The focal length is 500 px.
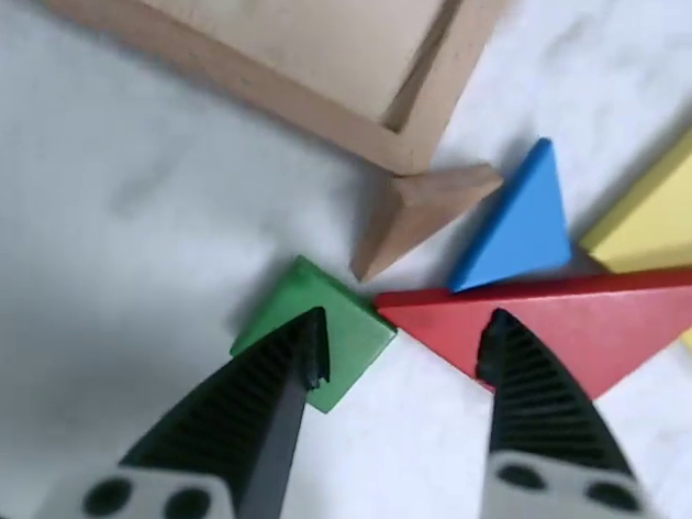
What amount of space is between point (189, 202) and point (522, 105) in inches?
3.87

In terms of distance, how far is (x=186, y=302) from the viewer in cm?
15.3

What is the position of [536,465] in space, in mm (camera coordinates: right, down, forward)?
(30, 32, 79)

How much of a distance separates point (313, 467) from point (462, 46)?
13.8 cm

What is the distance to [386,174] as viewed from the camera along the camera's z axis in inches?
5.70

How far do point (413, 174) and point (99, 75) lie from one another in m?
0.090

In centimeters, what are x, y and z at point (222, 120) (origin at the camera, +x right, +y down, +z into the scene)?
(-3.5, -3.9, 13.9)

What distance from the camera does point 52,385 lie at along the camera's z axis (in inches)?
6.35

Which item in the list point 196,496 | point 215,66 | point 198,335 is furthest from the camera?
point 198,335

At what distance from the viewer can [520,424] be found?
0.089 m

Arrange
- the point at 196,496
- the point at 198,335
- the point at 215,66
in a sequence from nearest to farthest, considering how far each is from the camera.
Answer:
1. the point at 196,496
2. the point at 215,66
3. the point at 198,335

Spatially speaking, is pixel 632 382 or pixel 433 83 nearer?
pixel 433 83

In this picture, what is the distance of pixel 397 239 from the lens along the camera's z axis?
0.442 feet

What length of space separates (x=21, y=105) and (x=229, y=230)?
65mm

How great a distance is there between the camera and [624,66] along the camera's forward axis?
13.7 centimetres

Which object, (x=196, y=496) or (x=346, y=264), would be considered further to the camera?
(x=346, y=264)

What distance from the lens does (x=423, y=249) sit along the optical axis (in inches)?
5.87

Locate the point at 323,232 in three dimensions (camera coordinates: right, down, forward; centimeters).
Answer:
(-0.7, -0.8, 14.8)

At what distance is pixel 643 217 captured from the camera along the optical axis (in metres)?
0.139

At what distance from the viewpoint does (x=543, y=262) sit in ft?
0.469

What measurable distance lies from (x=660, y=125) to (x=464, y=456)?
119 mm

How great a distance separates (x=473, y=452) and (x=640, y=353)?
61 millimetres
